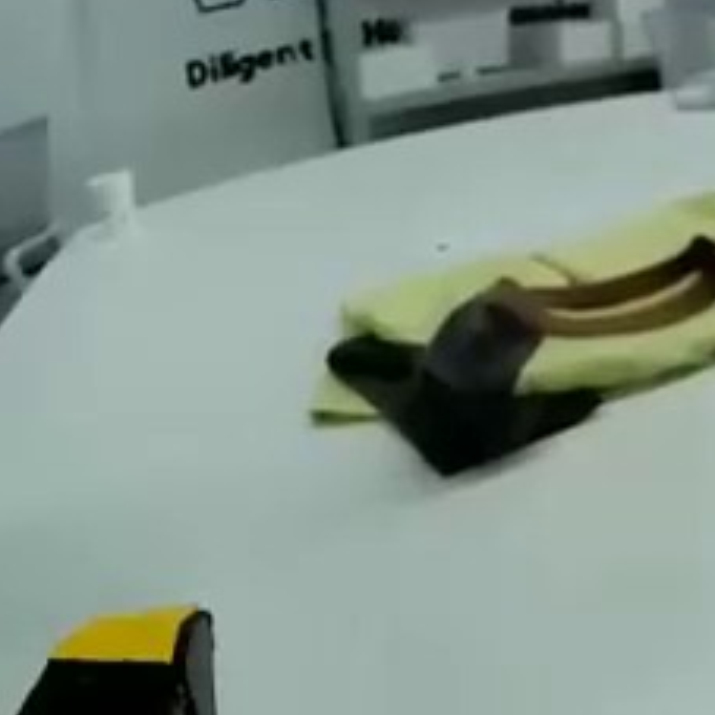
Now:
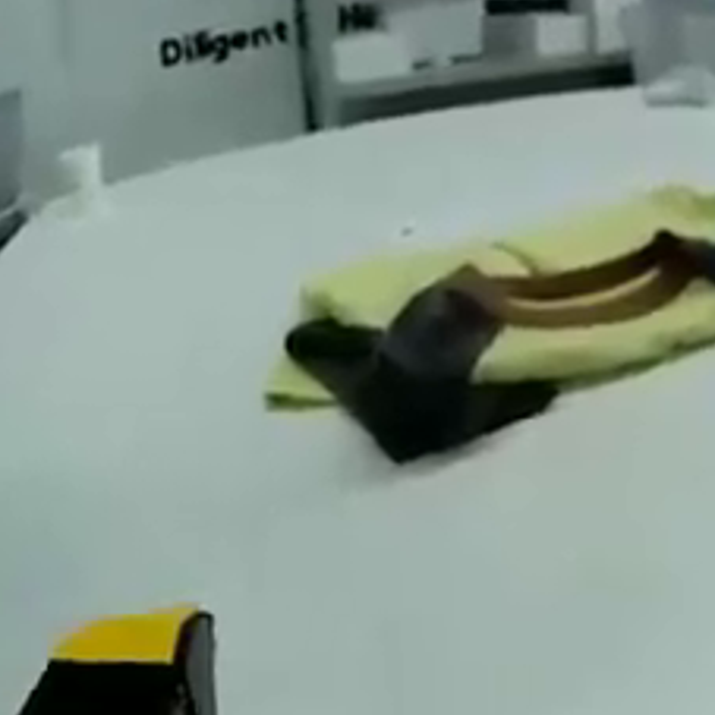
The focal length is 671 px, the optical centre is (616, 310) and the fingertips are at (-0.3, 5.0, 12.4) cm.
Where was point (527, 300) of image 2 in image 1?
[566, 311]
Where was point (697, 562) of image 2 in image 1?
out of view
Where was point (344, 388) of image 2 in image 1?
[388, 404]
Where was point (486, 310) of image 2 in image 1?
[526, 322]
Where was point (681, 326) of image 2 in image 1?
out of view
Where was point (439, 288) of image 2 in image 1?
[478, 302]
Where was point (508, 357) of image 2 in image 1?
[551, 368]
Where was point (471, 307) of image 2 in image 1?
[510, 320]
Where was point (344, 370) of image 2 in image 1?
[388, 386]
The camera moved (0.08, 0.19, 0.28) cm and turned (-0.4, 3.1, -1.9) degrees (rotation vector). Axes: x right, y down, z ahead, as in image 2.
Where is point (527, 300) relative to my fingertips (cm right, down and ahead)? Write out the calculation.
In image 1: (566, 311)
Lens distortion: small
Without the rotation = (566, 311) rotated by (0.4, -3.1, 1.9) degrees = (529, 304)
Disparity in y = 304 − 300 = 4 px, too small to triangulate
Depth ≈ 36.5 cm
Right of the camera = (x − centre x) × depth / focal length = (527 − 616) × 36.5 / 671 = -4.8 cm
Down from the camera = (y − centre y) × depth / focal length = (300 − 310) × 36.5 / 671 = -0.5 cm
Offset = (right, down, depth) − fingertips = (-4.8, -0.5, 36.5) − (-0.3, 5.0, 12.4) = (-4.5, -5.5, 24.1) cm
Is that point where the fingertips would close? no
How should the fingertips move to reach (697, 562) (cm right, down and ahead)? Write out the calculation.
In image 1: out of view, so can't triangulate
Depth ≈ 22.7 cm
Right of the camera ≈ 2.9 cm
Down from the camera ≈ 9.0 cm
Offset = (right, down, depth) − fingertips = (2.9, 9.0, 22.7) − (-0.3, 5.0, 12.4) = (3.2, 4.0, 10.3) cm
Is that point where the fingertips would close? no
